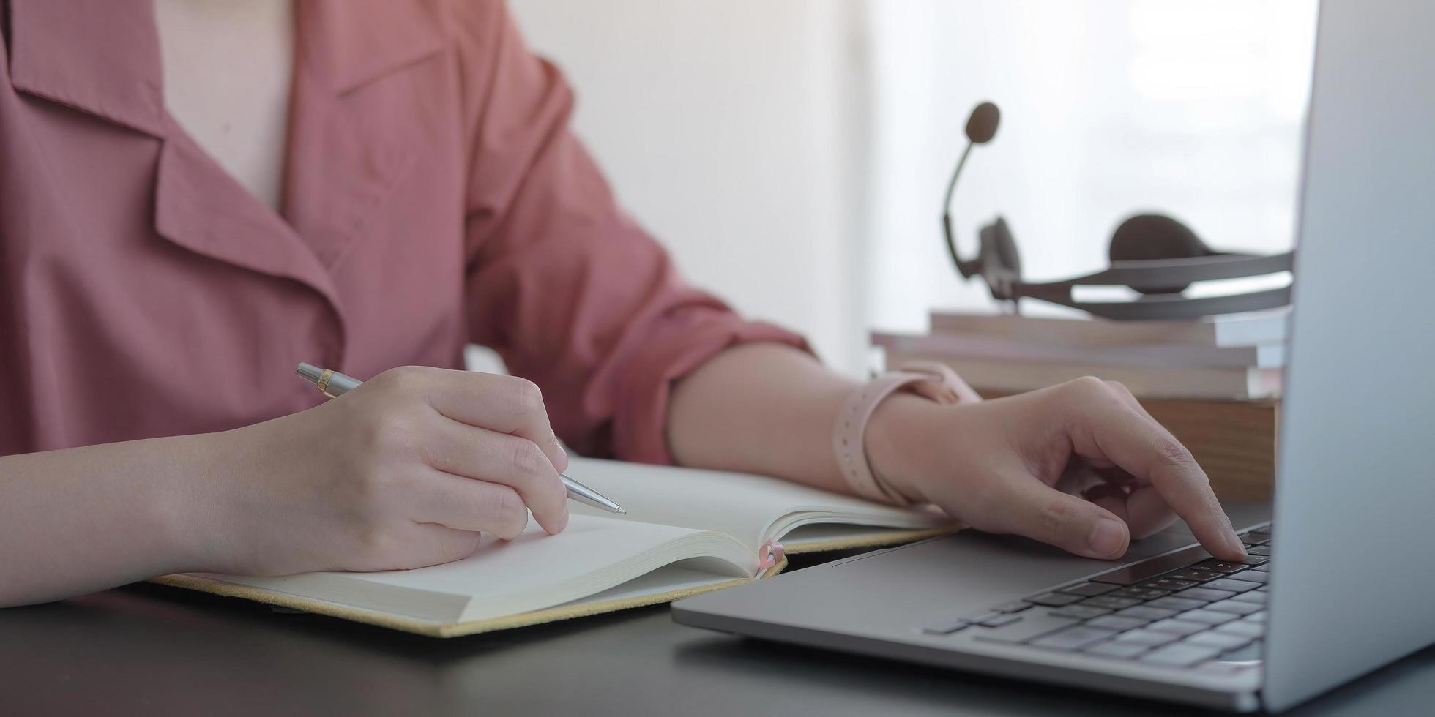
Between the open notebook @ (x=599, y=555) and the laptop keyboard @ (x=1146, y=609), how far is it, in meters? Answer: 0.167 meters
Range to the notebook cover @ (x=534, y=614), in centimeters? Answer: 50.8 centimeters
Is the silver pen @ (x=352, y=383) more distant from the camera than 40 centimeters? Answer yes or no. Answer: Yes
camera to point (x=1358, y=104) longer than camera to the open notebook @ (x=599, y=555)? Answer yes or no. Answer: No
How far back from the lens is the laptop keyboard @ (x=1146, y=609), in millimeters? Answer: 498 millimeters
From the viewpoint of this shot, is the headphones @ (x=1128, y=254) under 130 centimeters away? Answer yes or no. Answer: Yes
